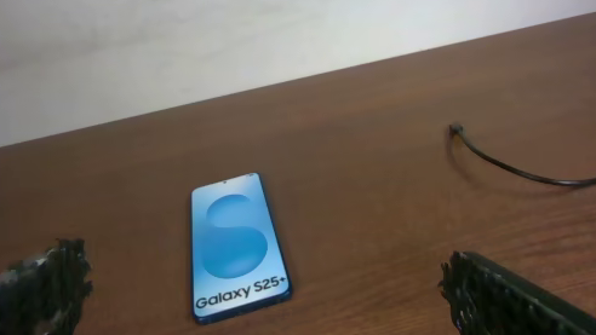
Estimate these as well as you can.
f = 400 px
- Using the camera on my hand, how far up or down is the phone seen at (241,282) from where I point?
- 6.5in down
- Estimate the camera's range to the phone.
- 11.8in
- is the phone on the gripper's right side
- no
